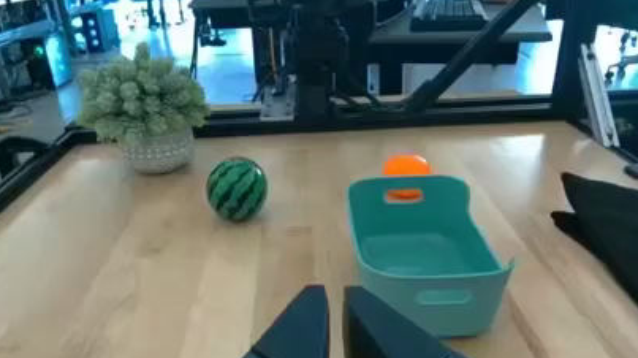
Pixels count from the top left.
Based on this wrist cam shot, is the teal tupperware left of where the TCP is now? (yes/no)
No
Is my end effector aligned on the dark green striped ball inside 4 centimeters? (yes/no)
No
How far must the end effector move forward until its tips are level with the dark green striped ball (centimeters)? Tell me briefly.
37.6 centimeters.
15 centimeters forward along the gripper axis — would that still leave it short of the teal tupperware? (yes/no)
Yes
